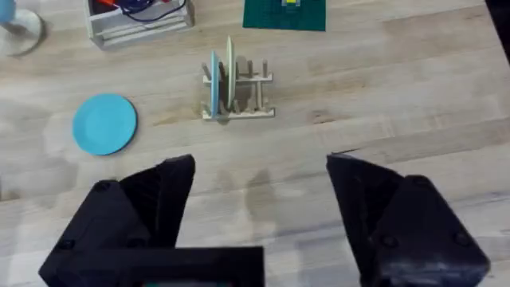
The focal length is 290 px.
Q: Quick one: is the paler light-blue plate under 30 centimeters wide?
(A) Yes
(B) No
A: (A) Yes
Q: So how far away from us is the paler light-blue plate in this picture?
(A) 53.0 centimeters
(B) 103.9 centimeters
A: (A) 53.0 centimeters
